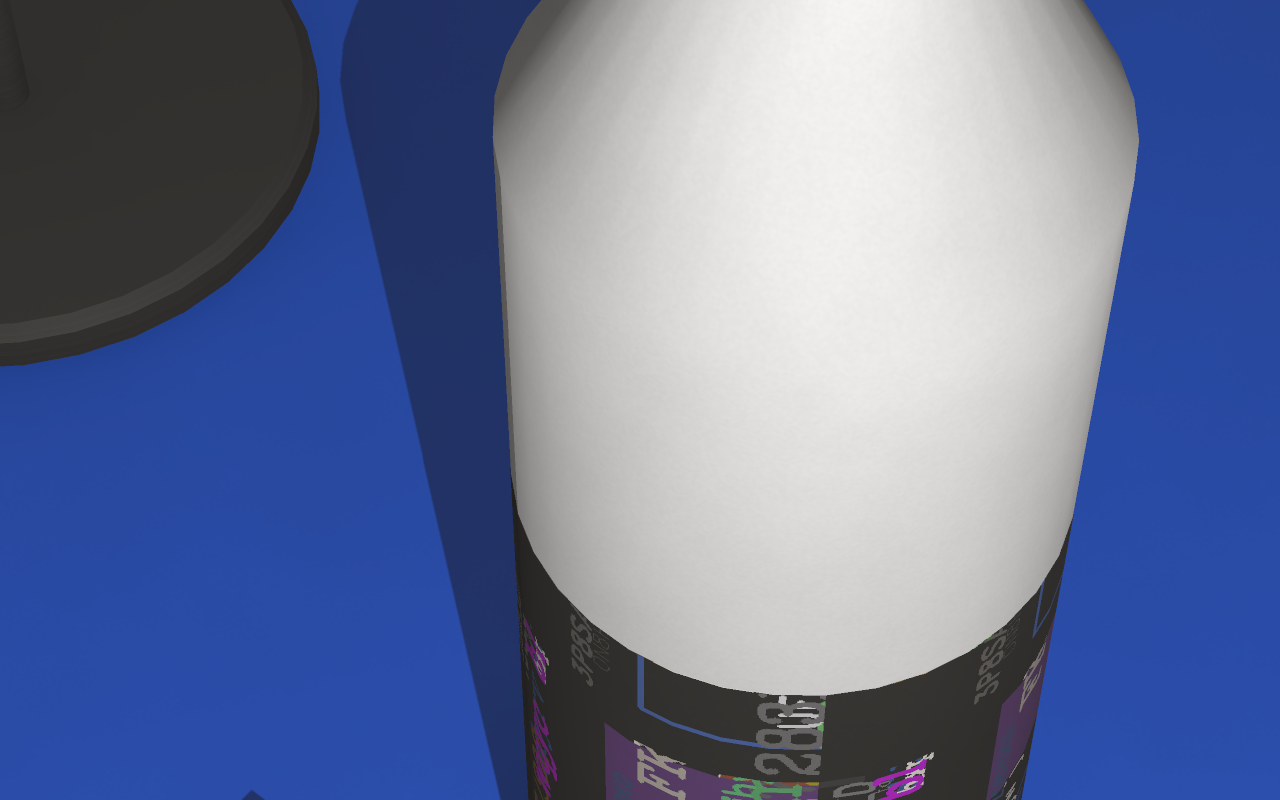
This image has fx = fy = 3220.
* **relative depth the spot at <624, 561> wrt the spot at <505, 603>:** -209 millimeters
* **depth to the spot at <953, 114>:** 401 millimeters
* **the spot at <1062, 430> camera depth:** 452 millimeters
